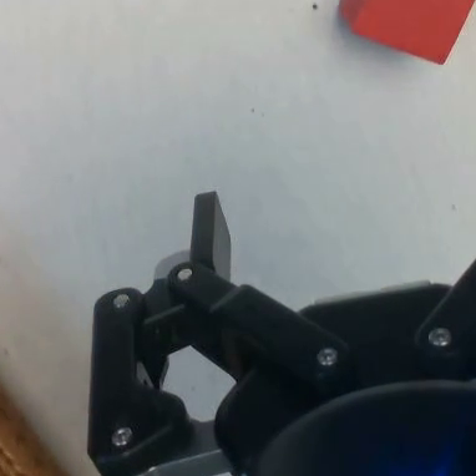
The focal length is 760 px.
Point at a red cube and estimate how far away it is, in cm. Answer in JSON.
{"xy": [410, 10], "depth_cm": 35.3}
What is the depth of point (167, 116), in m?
0.422
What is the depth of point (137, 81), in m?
0.411
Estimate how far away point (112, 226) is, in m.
0.454
